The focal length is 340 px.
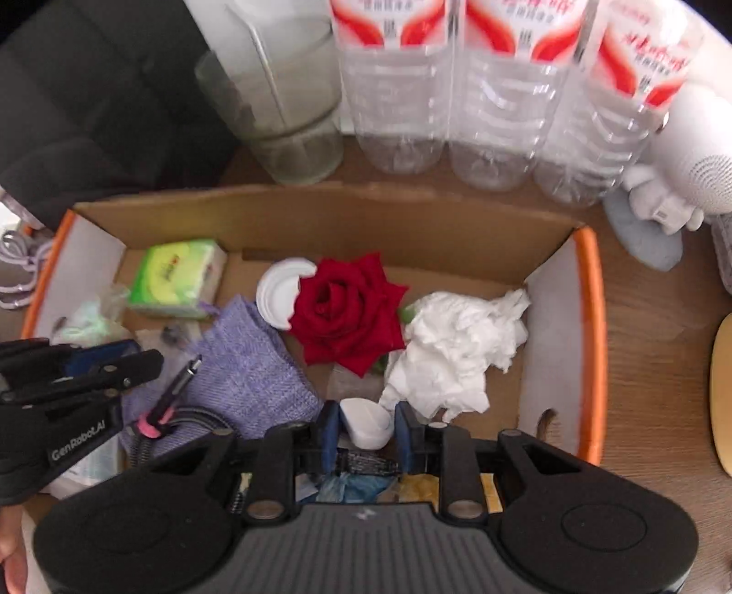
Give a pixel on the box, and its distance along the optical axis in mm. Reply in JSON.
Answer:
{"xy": [590, 347], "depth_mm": 111}

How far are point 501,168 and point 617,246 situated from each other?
0.103 meters

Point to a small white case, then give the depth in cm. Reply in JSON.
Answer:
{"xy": [367, 423], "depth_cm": 13.7}

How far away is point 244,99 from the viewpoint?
14.8cm

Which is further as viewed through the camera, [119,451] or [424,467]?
[119,451]

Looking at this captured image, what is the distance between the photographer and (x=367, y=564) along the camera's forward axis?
44 millimetres

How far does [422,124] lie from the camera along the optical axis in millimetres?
172

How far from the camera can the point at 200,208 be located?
15.9 cm

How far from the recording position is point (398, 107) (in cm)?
16.0

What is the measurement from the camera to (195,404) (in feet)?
0.575

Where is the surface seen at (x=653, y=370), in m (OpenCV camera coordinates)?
(0.189, 0.027, 0.165)

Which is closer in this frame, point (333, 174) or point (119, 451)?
point (119, 451)

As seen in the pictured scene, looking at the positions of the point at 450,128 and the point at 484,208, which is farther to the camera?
the point at 450,128

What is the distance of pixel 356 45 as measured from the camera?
12.3cm

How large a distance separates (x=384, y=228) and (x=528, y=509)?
13.3 cm

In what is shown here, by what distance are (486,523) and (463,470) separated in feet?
0.059

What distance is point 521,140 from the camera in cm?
16.2

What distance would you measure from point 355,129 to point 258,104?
0.068 meters

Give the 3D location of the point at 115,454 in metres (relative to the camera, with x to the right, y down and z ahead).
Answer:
(-0.164, 0.082, 0.165)
